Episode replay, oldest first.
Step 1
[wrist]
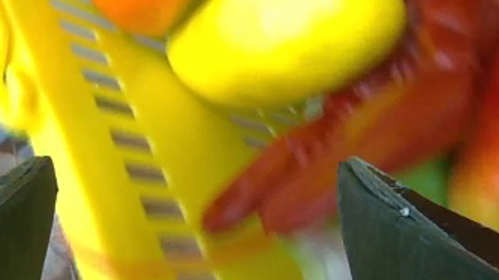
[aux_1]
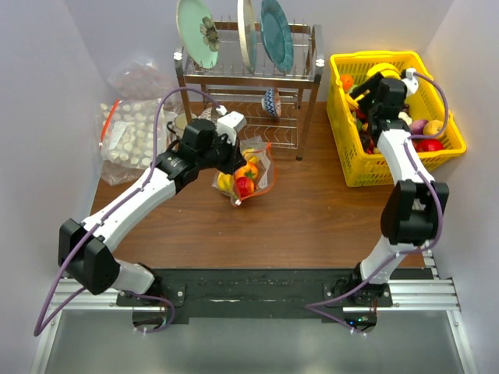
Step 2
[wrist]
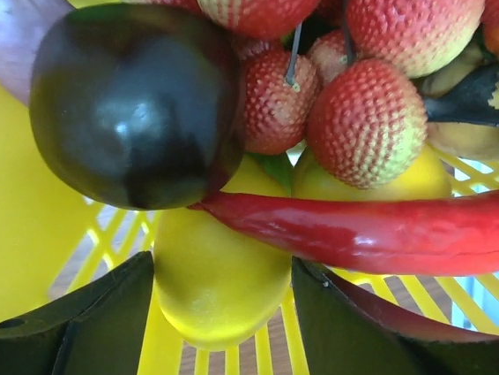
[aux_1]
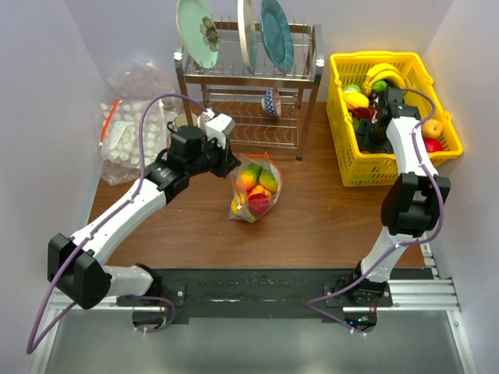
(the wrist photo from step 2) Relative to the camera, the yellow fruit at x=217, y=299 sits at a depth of thirteen centimetres.
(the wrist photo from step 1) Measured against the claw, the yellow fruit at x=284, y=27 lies right.
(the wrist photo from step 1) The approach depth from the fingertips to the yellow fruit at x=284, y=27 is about eight centimetres.
